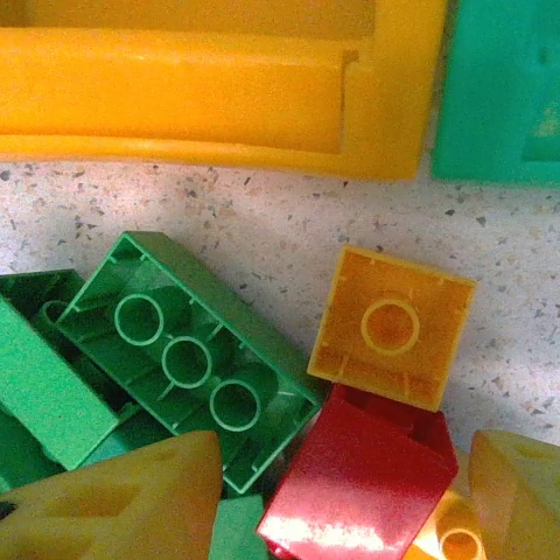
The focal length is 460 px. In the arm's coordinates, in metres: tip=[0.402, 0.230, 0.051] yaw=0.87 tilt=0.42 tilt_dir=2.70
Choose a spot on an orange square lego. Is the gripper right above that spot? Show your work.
Orange square lego: at (393, 328)
Where the gripper would land: (347, 442)
Error right in the image ≈ 0.010 m
Error up in the image ≈ 0.023 m
Image right, in the arm's axes = (cos(yaw), sin(yaw)) = (cos(0.87), sin(0.87)) = (0.645, 0.764)
Image up, in the arm's axes = (-sin(yaw), cos(yaw)) = (-0.764, 0.645)
Move = error right · image right + error up · image up = 0.010 · (0.645, 0.764) + 0.023 · (-0.764, 0.645) = (-0.011, 0.022) m
Goal = tip + move = (0.402, 0.230) + (-0.011, 0.022) = (0.391, 0.252) m
Length of the move = √((-0.011)² + 0.022²) = 0.025 m
Lined up (within 0.02 m)? 0.025 ≥ 0.02, so no
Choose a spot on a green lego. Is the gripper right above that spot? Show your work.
Green lego: at (186, 356)
Where the gripper would land: (347, 442)
Error right in the image ≈ -0.042 m
Error up in the image ≈ 0.016 m
Image right, in the arm's axes = (cos(yaw), sin(yaw)) = (cos(0.87), sin(0.87)) = (0.645, 0.764)
Image up, in the arm's axes = (-sin(yaw), cos(yaw)) = (-0.764, 0.645)
Move = error right · image right + error up · image up = -0.042 · (0.645, 0.764) + 0.016 · (-0.764, 0.645) = (-0.039, -0.022) m
Goal = tip + move = (0.402, 0.230) + (-0.039, -0.022) = (0.363, 0.208) m
Length of the move = √((-0.039)² + (-0.022)²) = 0.045 m
Lined up (within 0.02 m)? 0.045 ≥ 0.02, so no
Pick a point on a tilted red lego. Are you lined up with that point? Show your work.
Tilted red lego: at (365, 478)
Where the gripper would land: (347, 442)
Error right in the image ≈ 0.004 m
Error up in the image ≈ -0.008 m
Image right, in the arm's axes = (cos(yaw), sin(yaw)) = (cos(0.87), sin(0.87)) = (0.645, 0.764)
Image up, in the arm's axes = (-sin(yaw), cos(yaw)) = (-0.764, 0.645)
Move = error right · image right + error up · image up = 0.004 · (0.645, 0.764) + (-0.008) · (-0.764, 0.645) = (0.009, -0.002) m
Goal = tip + move = (0.402, 0.230) + (0.009, -0.002) = (0.411, 0.228) m
Length of the move = √(0.009² + (-0.002)²) = 0.009 m
Lined up (within 0.02 m)? 0.009 < 0.02, so yes
